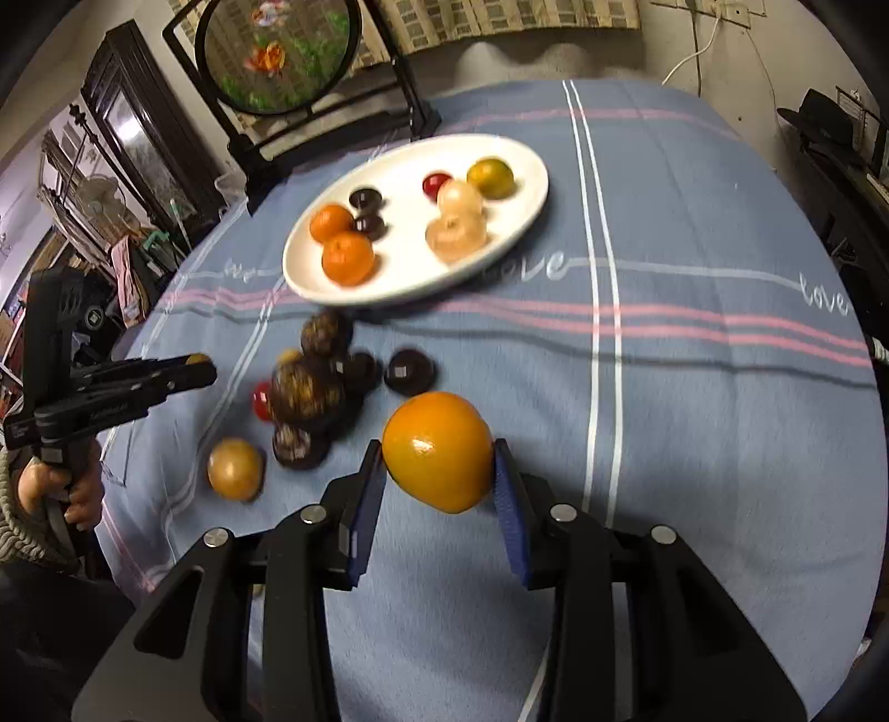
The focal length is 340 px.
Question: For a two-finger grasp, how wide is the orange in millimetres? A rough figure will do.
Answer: Approx. 44 millimeters.

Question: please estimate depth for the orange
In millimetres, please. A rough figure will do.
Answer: Approx. 103 millimeters.

